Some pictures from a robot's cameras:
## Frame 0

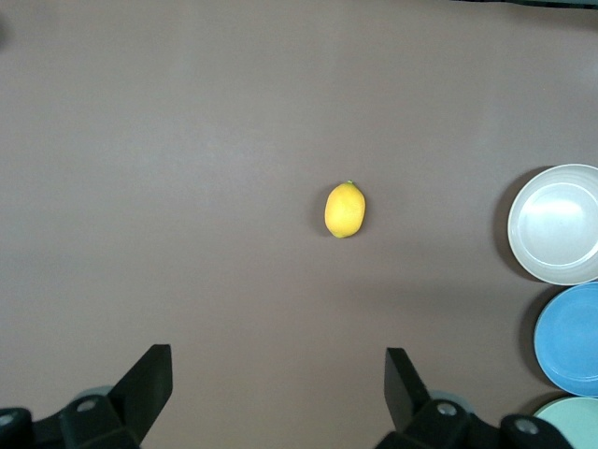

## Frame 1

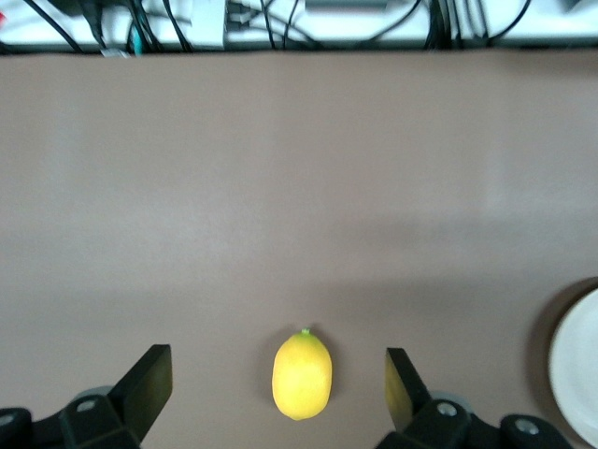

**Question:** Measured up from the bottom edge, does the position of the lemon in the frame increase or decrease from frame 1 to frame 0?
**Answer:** increase

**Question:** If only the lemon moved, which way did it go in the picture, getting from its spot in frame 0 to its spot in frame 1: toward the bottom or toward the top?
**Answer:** toward the bottom

